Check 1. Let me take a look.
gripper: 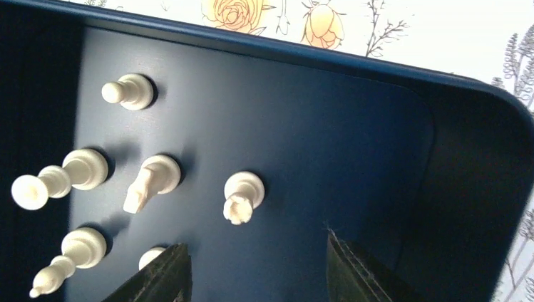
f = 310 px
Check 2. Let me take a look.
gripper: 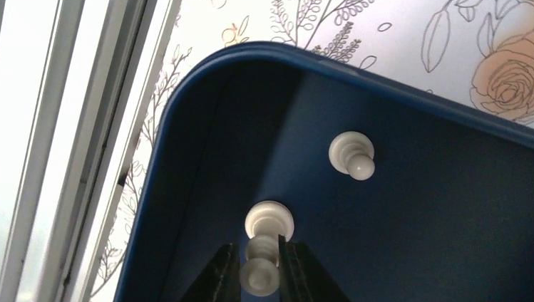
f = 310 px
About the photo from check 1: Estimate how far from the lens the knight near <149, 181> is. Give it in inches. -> around 4.6 inches
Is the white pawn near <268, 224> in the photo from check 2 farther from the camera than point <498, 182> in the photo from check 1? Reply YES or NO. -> YES
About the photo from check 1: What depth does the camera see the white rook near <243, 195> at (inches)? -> around 4.8 inches
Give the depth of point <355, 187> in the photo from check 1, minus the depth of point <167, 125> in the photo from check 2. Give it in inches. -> 3.1 inches
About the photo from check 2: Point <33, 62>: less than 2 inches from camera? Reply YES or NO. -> NO
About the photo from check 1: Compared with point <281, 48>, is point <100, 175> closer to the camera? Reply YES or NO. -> NO
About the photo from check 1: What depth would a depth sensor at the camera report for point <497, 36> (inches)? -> around 5.0 inches
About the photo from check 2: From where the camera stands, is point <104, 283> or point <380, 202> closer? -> point <380, 202>
